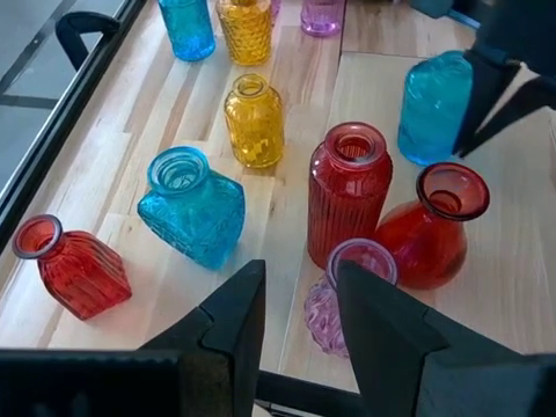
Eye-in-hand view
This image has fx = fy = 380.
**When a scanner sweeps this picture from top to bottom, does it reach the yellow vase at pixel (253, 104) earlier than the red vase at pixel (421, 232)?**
Yes.

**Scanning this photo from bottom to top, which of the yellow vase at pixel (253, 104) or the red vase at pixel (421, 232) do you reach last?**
The yellow vase.

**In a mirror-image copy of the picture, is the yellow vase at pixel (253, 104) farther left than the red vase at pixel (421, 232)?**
No.

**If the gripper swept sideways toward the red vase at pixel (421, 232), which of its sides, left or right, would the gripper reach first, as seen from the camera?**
Left.

